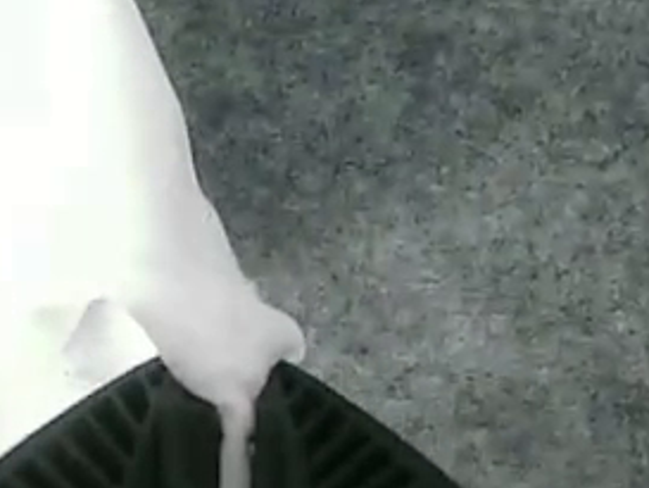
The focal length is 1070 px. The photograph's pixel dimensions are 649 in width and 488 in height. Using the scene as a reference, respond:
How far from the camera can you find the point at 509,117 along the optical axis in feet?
0.592

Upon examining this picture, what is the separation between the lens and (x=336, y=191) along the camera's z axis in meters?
0.183

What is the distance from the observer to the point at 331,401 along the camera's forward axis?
122 millimetres

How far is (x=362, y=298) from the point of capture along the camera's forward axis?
0.189 metres

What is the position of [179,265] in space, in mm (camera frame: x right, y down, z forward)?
(-20, 3, 147)

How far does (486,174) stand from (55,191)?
7.3 centimetres

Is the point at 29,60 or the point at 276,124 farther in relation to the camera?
the point at 276,124

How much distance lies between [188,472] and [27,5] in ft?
0.236

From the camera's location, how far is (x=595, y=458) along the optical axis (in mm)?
199

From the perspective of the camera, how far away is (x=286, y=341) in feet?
0.477

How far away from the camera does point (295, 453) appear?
0.113 meters

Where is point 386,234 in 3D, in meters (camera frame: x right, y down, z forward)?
(0.011, -0.002, 0.185)

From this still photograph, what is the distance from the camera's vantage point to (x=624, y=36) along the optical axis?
0.581ft

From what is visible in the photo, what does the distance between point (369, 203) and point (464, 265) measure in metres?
0.020

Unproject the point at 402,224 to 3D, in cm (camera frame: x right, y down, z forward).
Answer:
(1.4, -0.3, 18.5)

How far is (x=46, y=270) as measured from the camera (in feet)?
0.515

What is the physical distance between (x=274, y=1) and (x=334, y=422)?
0.081m

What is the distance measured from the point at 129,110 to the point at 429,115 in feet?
0.179

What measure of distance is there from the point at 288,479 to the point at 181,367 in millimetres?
27
